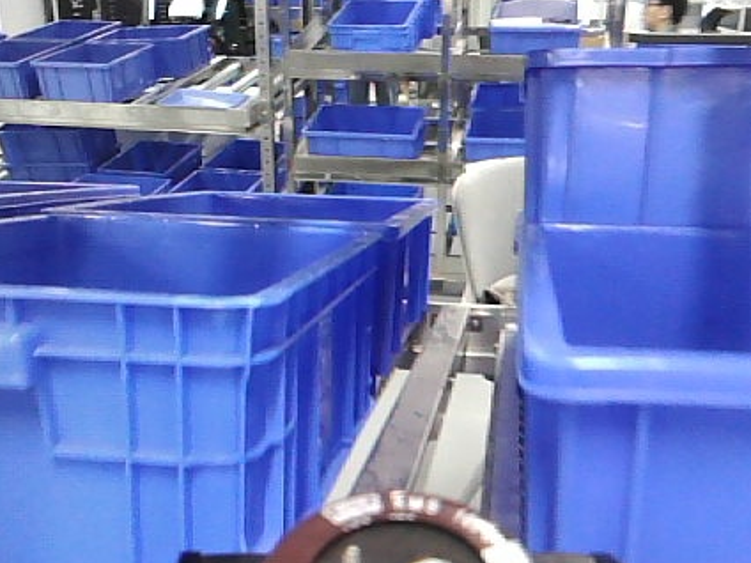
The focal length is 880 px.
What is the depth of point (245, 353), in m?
0.405
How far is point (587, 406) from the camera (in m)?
0.336
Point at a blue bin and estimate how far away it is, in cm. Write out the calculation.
Position in the image: (707, 137)
Opposite edges: (740, 224), (744, 49)
Apparent size = √((744 - 740)² + (224 - 49)²) = 175 px
True size ≈ 13.4 cm
Depth = focal length × true size / apparent size = 880 × 13.4 / 175 = 67.4 cm
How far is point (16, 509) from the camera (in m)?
0.437
